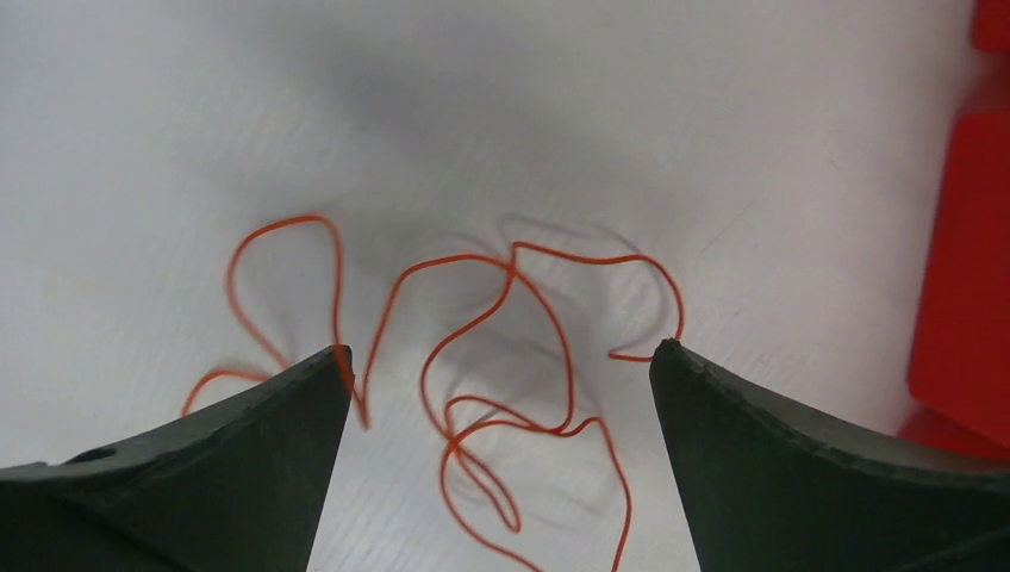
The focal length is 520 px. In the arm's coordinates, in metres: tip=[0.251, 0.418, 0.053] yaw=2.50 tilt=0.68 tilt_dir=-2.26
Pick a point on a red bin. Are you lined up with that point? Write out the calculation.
Red bin: at (965, 263)
Where the gripper would land if lowered straight down: (499, 320)
Offset right in the image ≈ 0.152 m
Offset up in the image ≈ 0.022 m
Image right, in the arm's axes = (cos(yaw), sin(yaw)) = (cos(2.50), sin(2.50)) = (-0.801, 0.598)
Image up, in the arm's axes = (-sin(yaw), cos(yaw)) = (-0.598, -0.801)
Move = offset right * image right + offset up * image up = 0.152 * (-0.801, 0.598) + 0.022 * (-0.598, -0.801) = (-0.135, 0.073) m
Target = tip + move = (0.251, 0.418) + (-0.135, 0.073) = (0.116, 0.491) m
Distance to move = sqrt((-0.135)^2 + 0.073^2) = 0.153 m
Lined up (within 0.02 m)? 0.153 >= 0.02, so no
